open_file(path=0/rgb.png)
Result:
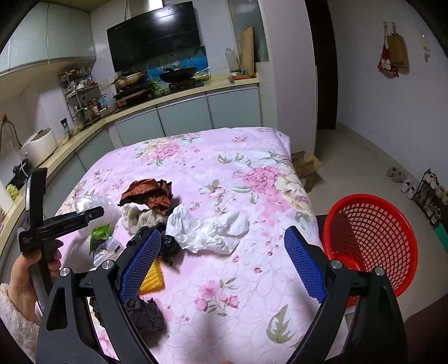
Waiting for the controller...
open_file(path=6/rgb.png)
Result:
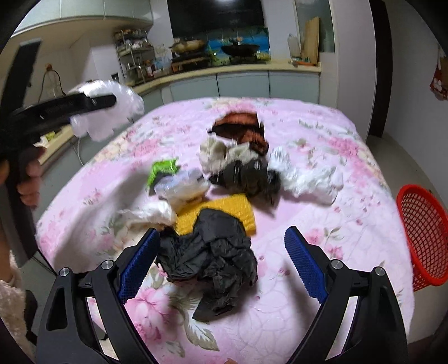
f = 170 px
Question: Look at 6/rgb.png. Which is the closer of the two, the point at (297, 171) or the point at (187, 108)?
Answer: The point at (297, 171)

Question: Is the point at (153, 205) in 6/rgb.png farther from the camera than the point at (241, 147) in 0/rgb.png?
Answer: No

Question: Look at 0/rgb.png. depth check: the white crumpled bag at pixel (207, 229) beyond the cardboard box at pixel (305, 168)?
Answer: No

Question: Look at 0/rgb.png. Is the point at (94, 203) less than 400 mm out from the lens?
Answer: Yes

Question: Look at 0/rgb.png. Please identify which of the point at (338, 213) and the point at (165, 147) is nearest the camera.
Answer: The point at (338, 213)

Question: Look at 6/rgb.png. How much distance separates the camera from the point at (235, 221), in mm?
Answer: About 120 mm

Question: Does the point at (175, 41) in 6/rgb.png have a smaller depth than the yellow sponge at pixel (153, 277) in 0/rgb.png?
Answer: No

